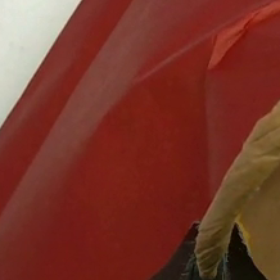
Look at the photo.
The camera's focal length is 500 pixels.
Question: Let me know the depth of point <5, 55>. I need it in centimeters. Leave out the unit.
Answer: 46.3

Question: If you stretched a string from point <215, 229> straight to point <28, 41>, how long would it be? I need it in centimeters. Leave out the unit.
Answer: 38.5

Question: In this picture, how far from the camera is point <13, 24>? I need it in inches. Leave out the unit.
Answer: 18.6

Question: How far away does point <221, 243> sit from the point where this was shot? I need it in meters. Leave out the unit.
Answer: 0.116

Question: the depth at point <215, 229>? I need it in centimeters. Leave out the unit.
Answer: 11.5

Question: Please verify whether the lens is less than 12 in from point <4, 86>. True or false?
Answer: false

